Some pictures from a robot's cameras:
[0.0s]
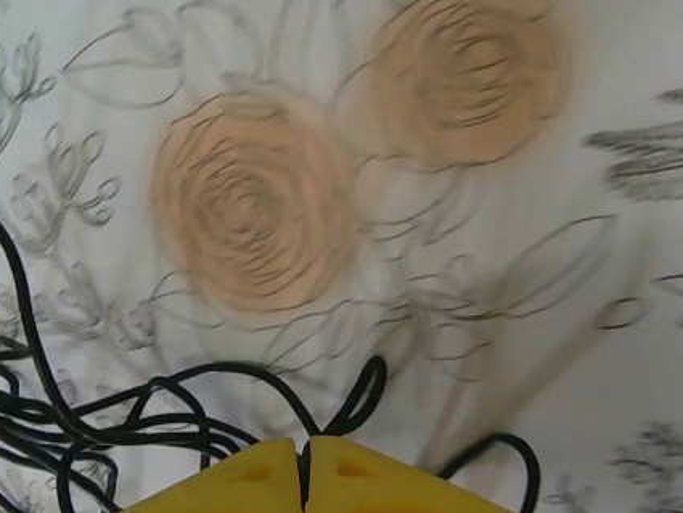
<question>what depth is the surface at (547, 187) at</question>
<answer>3.5 inches.</answer>
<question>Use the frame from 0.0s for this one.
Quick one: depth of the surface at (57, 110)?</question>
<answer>4.5 inches.</answer>
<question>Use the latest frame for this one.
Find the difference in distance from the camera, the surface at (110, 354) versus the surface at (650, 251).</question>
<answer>1.5 inches.</answer>
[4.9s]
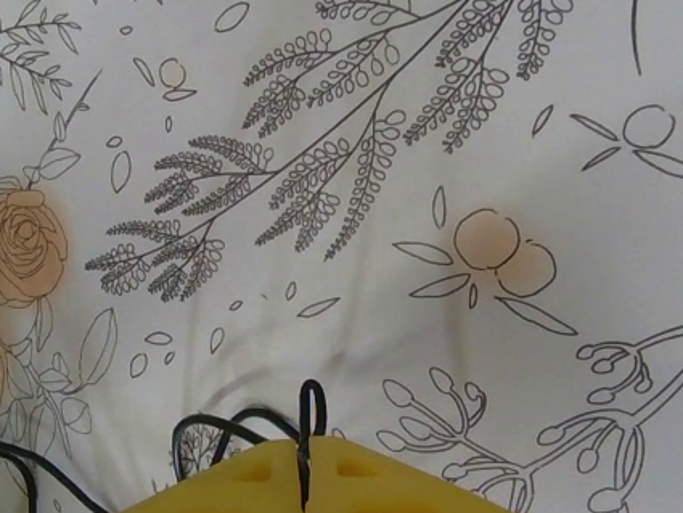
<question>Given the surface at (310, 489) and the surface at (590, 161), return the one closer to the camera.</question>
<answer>The surface at (310, 489).</answer>
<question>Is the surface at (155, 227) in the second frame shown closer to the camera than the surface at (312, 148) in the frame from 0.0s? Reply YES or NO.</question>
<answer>NO.</answer>
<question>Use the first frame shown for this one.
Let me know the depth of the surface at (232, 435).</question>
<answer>4.6 inches.</answer>
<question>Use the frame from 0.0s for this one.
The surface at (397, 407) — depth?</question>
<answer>4.2 inches.</answer>
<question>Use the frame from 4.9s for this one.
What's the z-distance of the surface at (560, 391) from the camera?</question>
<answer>4.3 inches.</answer>
